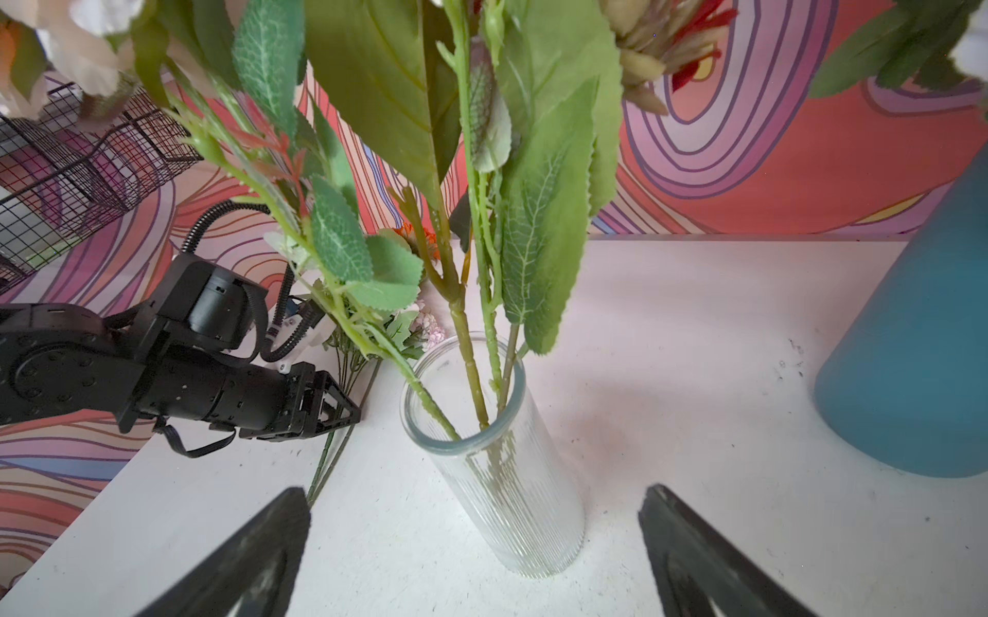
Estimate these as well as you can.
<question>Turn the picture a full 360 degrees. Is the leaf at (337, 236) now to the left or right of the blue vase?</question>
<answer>Left.</answer>
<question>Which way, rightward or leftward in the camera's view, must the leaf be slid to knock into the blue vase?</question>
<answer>Rightward.</answer>
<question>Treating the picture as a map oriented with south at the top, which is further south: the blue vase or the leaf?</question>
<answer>The leaf.</answer>
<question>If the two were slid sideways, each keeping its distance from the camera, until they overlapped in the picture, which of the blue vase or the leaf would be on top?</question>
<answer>The leaf.</answer>
